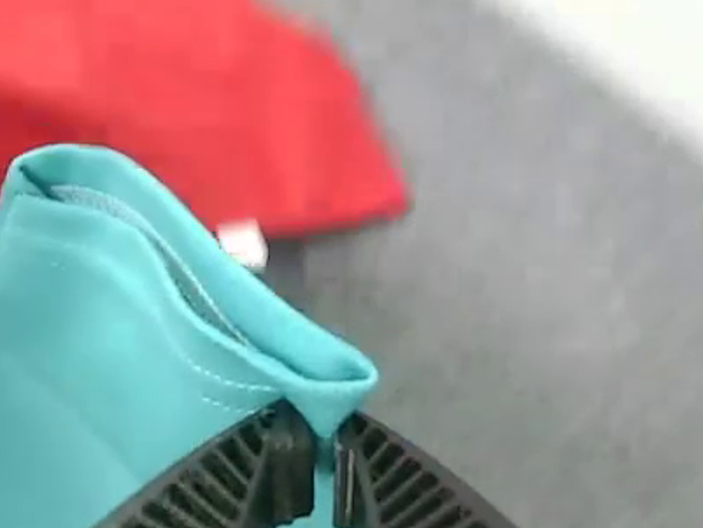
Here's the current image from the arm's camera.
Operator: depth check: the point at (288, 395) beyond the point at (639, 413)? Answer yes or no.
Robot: No
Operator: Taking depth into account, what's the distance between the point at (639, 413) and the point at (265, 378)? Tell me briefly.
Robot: Best guess: 23.1 cm.
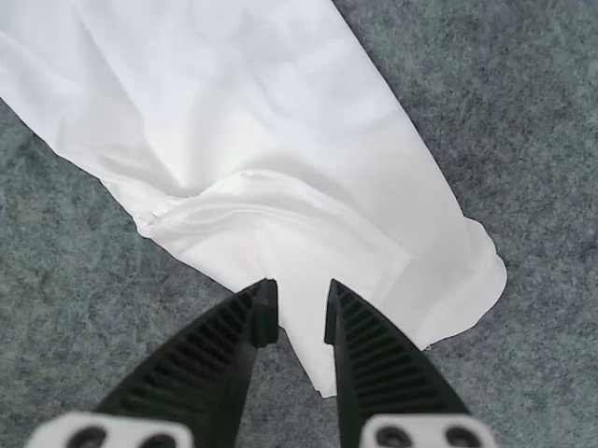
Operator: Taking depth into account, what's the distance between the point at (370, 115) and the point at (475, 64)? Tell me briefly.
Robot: Best guess: 6.3 cm.
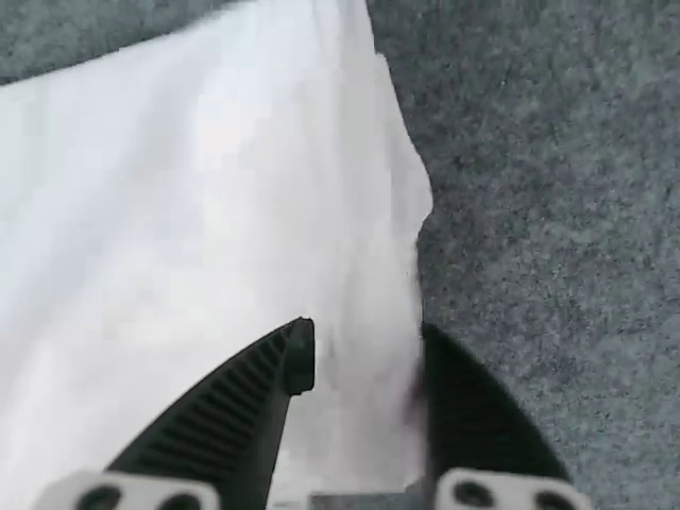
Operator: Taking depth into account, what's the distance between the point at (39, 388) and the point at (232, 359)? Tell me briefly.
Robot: Best guess: 9.1 cm.
